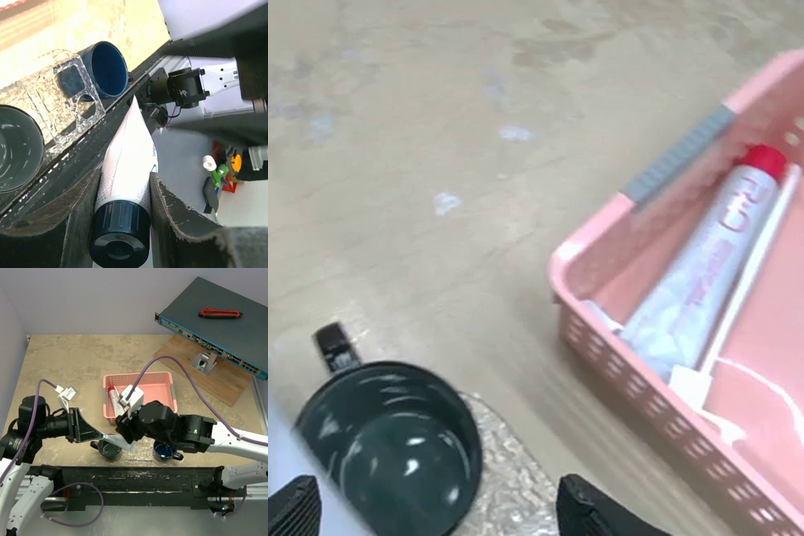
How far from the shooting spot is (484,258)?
0.453 m

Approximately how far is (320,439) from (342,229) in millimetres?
164

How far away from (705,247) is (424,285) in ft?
0.561

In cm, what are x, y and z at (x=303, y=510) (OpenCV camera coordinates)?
(-3.9, 4.1, 11.4)

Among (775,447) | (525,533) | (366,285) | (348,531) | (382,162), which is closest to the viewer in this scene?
(348,531)

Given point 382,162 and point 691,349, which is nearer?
point 691,349

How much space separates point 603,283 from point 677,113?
0.141 meters

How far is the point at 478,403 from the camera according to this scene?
1.364ft

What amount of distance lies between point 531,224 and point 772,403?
0.179m

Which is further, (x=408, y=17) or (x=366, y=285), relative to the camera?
(x=408, y=17)

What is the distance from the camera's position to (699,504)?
1.314ft

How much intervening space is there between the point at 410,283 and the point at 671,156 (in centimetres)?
17.3

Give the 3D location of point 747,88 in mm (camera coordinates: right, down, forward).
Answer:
(114, -98, 411)

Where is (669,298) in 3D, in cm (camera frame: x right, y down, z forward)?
(7.6, 1.8, 42.8)

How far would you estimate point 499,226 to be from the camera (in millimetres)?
463

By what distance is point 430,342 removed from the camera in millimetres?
429

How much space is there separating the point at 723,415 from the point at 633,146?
18.6cm

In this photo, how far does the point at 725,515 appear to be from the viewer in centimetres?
39.6

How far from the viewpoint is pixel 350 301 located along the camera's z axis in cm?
43.7

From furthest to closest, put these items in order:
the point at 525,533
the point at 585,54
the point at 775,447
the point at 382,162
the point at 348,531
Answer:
the point at 585,54 → the point at 382,162 → the point at 775,447 → the point at 525,533 → the point at 348,531

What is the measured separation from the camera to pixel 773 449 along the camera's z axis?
0.411 m

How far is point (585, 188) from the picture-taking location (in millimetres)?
476

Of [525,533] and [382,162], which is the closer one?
[525,533]
